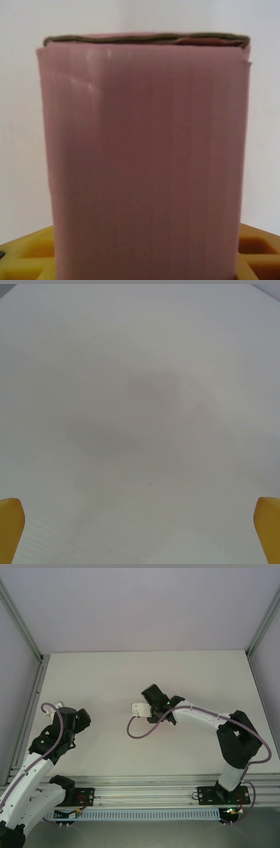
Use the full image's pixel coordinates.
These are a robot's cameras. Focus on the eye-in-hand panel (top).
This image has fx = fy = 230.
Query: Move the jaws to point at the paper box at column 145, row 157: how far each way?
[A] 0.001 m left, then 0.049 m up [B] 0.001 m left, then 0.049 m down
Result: [A] 0.001 m left, then 0.049 m up
